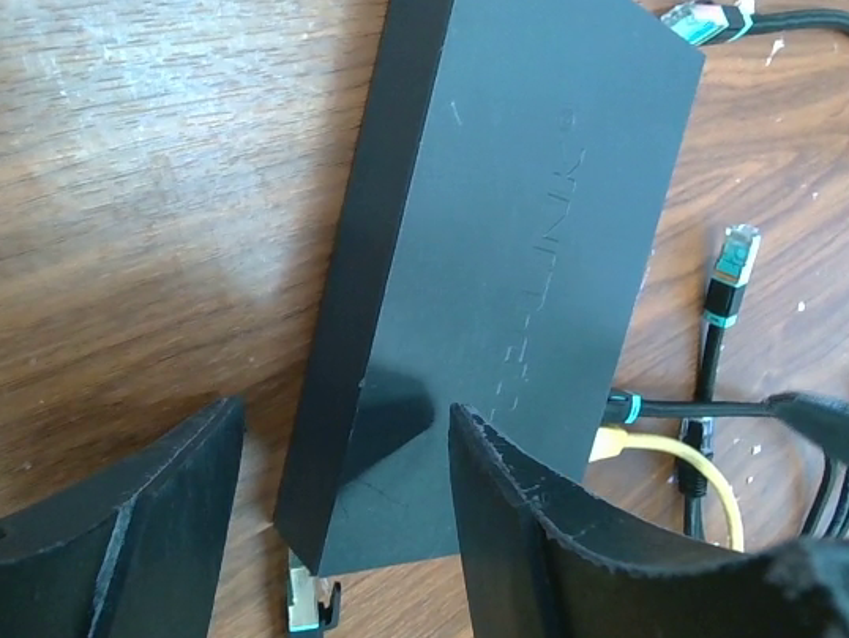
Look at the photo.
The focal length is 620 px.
Please say whether the dark grey switch box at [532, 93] lies to the right of the robot's hand. yes
Quick check: fingertips to the dark grey switch box, along the approach axis, how far? Reply in plain English. The fingertips would draw level with the dark grey switch box after a forward move of 0.057 metres.
